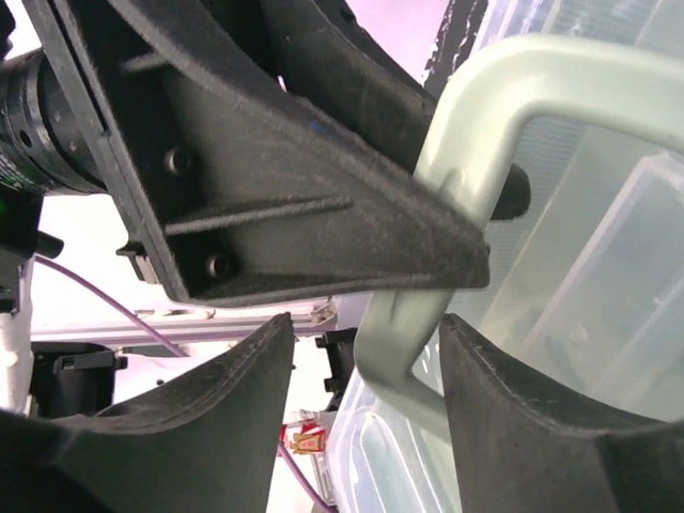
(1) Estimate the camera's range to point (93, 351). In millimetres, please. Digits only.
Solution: 425
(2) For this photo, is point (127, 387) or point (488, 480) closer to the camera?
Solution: point (488, 480)
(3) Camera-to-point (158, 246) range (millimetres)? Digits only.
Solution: 124
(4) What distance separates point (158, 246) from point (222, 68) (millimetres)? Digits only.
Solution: 49
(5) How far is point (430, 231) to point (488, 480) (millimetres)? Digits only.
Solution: 52
